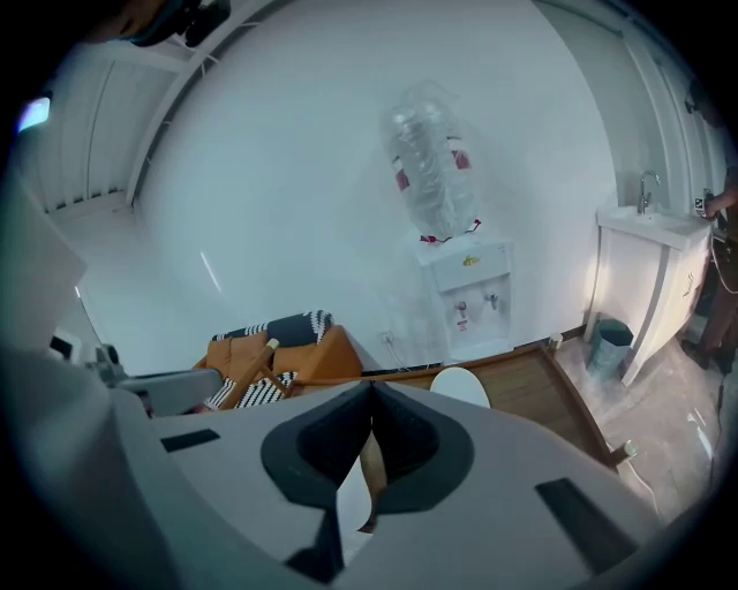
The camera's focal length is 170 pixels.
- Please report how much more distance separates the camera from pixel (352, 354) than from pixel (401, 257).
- 11.2 inches
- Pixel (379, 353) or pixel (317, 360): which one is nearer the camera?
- Pixel (317, 360)
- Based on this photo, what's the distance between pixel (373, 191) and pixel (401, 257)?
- 12.8 inches
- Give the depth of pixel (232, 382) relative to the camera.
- 41.7 inches
